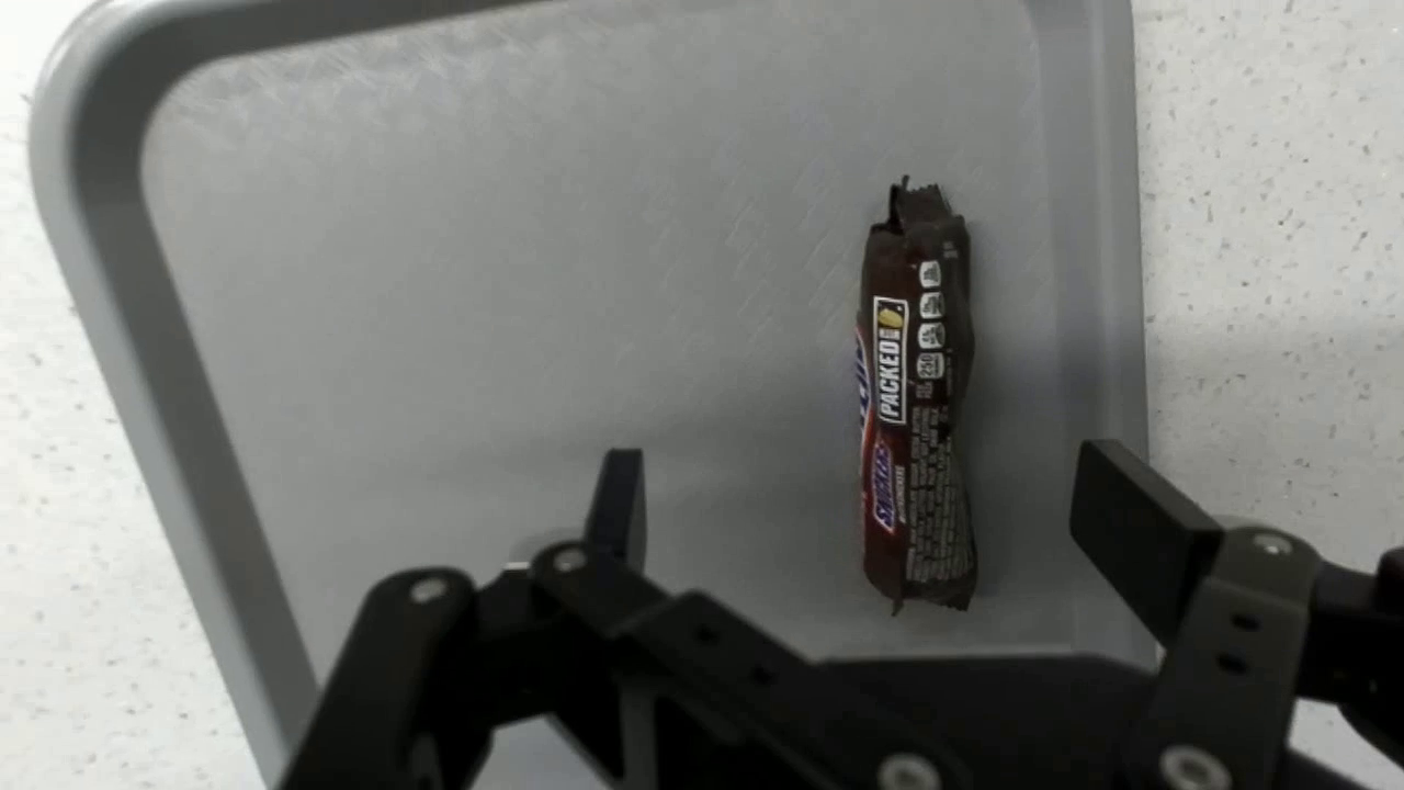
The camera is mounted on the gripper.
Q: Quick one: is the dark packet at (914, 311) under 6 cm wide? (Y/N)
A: Y
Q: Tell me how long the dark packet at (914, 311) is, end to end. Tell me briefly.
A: My estimate is 12.5 cm.
